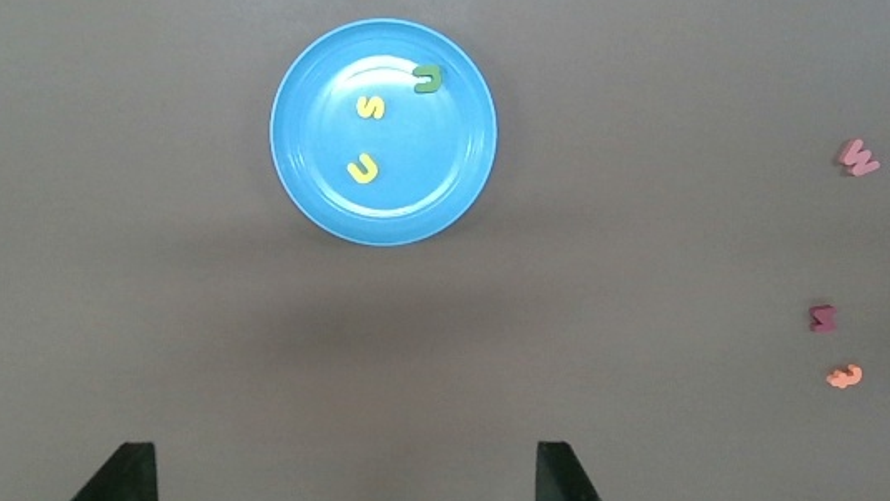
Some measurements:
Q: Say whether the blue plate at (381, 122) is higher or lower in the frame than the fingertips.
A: Higher
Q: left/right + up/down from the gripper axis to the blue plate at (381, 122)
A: 0.1 in to the right, 4.2 in up
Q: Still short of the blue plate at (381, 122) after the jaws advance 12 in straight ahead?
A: Yes
